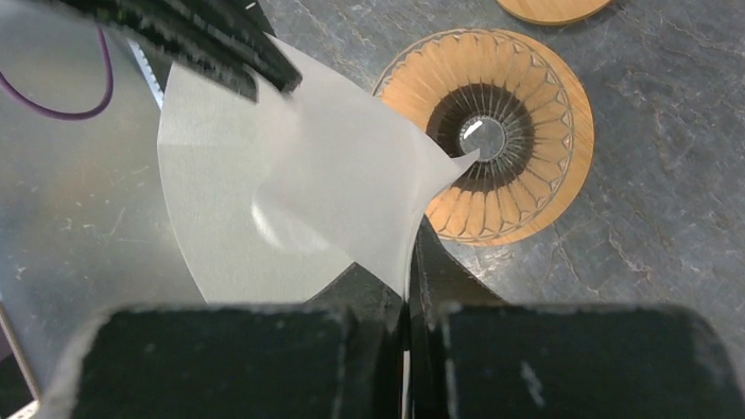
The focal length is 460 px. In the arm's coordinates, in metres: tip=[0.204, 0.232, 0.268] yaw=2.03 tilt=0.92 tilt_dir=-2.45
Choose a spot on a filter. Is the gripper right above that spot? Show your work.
Filter: pixel (284, 175)
Where the gripper would land: (463, 197)
Gap right in the image ≈ -0.029 m
Gap up in the image ≈ 0.016 m
Image right, in the arm's axes = (cos(yaw), sin(yaw)) = (cos(2.03), sin(2.03)) = (-0.443, 0.896)
Image up, in the arm's axes = (-sin(yaw), cos(yaw)) = (-0.896, -0.443)
Move = gap right × image right + gap up × image up = -0.029 × (-0.443, 0.896) + 0.016 × (-0.896, -0.443) = (-0.001, -0.033) m
Goal = tip + move = (0.204, 0.232) + (-0.001, -0.033) = (0.203, 0.199) m
Distance to move = √((-0.001)² + (-0.033)²) = 0.033 m
Lined up (within 0.02 m)? 0.033 ≥ 0.02, so no
